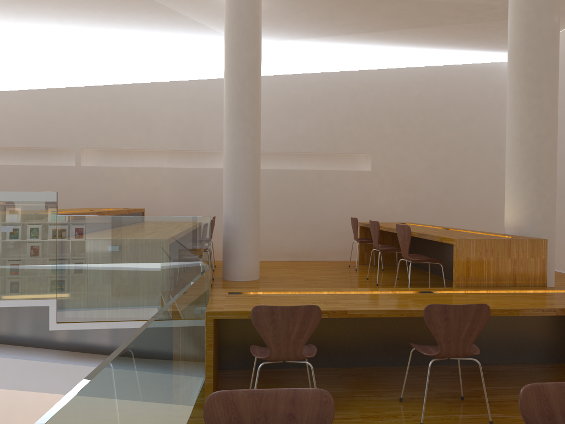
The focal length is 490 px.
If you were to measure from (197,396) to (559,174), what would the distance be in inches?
224

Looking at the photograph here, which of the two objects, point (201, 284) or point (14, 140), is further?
point (14, 140)

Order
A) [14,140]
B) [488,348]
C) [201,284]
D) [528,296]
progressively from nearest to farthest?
[201,284]
[528,296]
[488,348]
[14,140]

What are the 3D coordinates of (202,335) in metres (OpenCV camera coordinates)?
(-0.54, 0.83, 3.31)

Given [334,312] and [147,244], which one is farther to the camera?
[147,244]

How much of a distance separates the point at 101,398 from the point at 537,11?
4.65 meters

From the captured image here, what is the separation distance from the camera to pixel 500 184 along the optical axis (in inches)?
302

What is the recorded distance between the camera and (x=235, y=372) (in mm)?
3600

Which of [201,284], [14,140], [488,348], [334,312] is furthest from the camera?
[14,140]

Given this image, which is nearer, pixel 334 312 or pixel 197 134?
pixel 334 312

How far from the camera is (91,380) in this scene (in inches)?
52.4

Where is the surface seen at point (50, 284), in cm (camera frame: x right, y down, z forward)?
(-166, 51, 350)

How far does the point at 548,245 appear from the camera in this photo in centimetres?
437

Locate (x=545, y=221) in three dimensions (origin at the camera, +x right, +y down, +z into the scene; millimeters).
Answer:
(2348, 81, 4360)

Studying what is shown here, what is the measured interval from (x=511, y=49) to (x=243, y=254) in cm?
336

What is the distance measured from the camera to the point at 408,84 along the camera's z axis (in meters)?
7.52

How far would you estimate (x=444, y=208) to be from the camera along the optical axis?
25.0ft

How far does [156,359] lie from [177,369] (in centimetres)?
48

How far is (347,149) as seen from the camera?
7462 mm

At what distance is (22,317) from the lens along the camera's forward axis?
3.69m

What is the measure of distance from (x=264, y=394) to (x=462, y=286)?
2816mm

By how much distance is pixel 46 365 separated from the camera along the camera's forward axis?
3474mm

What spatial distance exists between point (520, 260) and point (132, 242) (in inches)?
119
